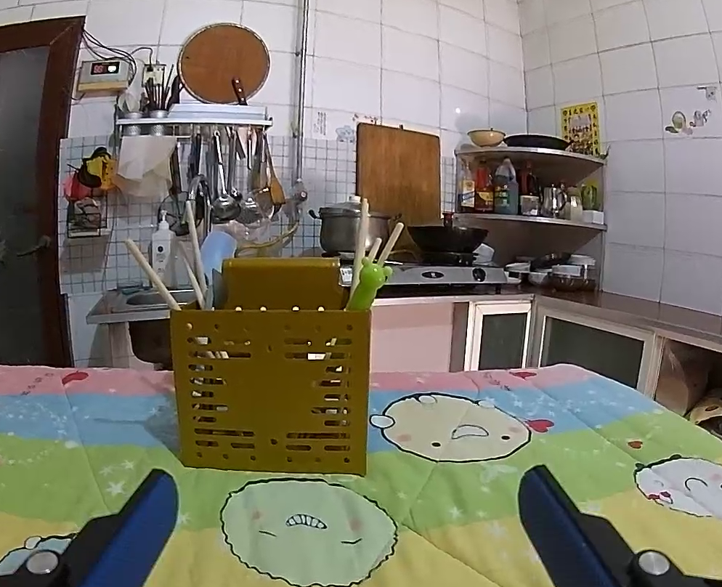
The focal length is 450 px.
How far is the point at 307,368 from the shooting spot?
0.325 m

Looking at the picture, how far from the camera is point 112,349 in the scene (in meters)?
1.063

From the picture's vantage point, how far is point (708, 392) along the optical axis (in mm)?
1198

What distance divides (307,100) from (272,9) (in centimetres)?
47.2

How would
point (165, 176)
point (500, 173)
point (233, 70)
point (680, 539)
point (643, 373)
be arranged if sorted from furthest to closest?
point (500, 173), point (233, 70), point (165, 176), point (643, 373), point (680, 539)

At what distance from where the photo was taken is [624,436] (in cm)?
35.3

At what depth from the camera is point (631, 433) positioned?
1.171 ft

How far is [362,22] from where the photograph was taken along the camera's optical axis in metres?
1.839

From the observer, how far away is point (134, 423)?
1.259ft

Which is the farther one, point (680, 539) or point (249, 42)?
point (249, 42)

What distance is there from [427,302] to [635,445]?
1098mm

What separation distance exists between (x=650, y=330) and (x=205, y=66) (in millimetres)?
1849

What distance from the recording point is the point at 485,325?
5.167 feet

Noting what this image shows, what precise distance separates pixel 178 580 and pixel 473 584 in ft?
0.535

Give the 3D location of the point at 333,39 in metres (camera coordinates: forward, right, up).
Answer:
(1.786, -0.114, 1.150)

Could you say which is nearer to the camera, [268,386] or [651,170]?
[268,386]

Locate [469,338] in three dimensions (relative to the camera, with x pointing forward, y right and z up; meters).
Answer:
(1.544, 0.383, -0.153)
